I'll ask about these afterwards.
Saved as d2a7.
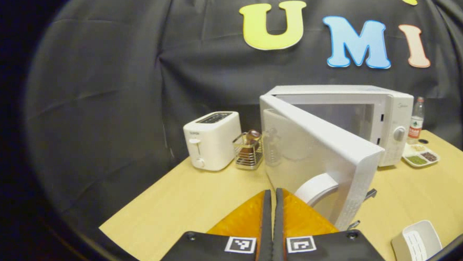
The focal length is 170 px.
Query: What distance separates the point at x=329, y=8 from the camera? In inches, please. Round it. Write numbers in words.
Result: Twenty inches
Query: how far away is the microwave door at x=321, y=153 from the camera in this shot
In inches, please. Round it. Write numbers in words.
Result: Six inches
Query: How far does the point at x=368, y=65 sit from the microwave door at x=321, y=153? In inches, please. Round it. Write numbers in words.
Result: Thirty-one inches
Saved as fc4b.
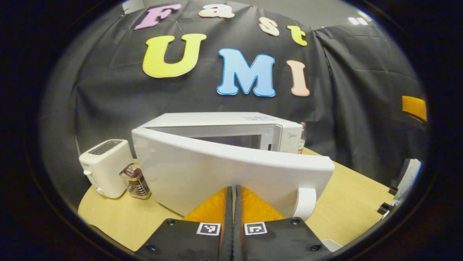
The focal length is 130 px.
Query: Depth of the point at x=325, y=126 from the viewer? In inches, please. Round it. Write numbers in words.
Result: Thirty-five inches
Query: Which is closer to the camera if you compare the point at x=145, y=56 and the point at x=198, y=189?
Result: The point at x=198, y=189
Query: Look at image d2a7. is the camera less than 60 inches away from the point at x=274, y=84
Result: Yes
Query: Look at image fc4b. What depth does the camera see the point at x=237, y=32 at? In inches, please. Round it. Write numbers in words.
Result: Twenty-three inches
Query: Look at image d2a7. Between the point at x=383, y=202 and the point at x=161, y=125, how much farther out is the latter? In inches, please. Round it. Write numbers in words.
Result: Twenty-seven inches
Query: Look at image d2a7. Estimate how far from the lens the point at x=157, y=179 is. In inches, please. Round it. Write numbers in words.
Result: Thirty-four inches
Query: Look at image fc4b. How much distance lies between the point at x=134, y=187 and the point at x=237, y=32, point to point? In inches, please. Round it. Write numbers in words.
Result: Forty inches
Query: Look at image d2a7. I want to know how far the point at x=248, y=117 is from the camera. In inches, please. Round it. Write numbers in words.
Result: Thirty-three inches
